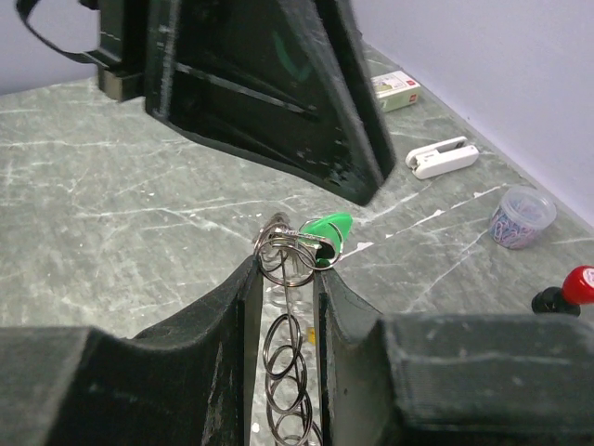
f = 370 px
Question: real length of the white stapler near 438,158? Tell me briefly.
Answer: Estimated 10.4 cm.

Question: Give your best guess for how wide the white stapler near 438,158 is. Tell me briefly.
Answer: Somewhere near 4.3 cm.

Question: Looking at this photo, what's the depth of the red-capped knob near 578,285? Tell me briefly.
Answer: The camera is 35.0 cm from the red-capped knob near 578,285.

